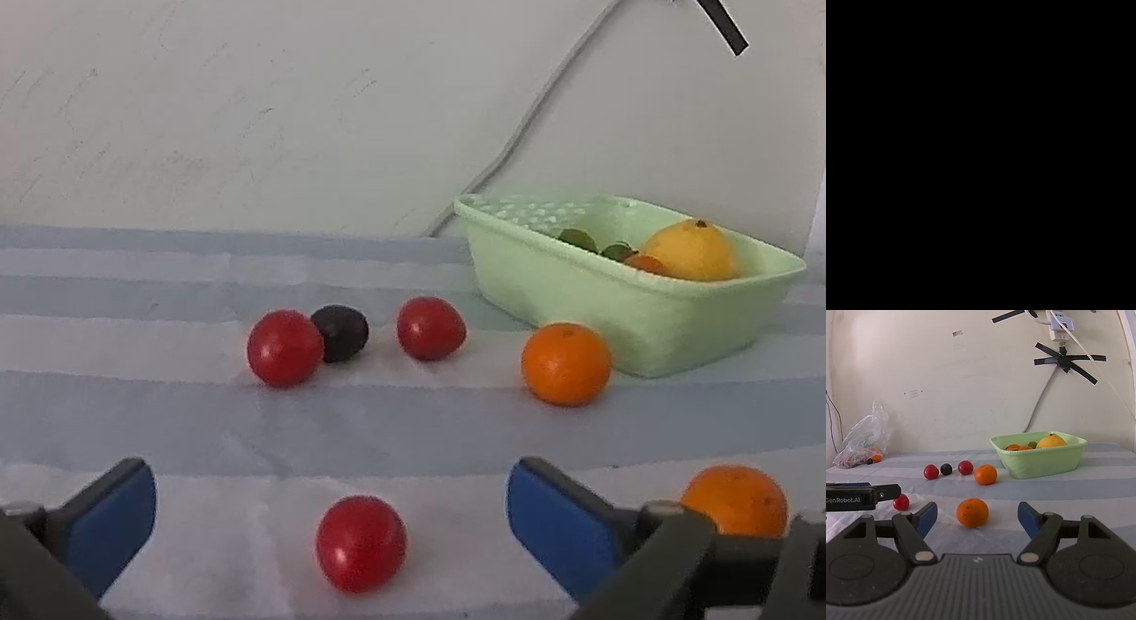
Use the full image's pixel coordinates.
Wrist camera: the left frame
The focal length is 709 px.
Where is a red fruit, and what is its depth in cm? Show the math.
Pixel: (360, 544)
Edge pixels: (315, 545), (408, 545)
Size in the image = 408 - 315 = 93 px
Real size ≈ 2.4 cm
Depth = focal length * real size / size in the image = 709 * 2.4 / 93 = 18.3 cm
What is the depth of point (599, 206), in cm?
45.8
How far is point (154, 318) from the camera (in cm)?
32.6
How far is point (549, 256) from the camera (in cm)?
32.8
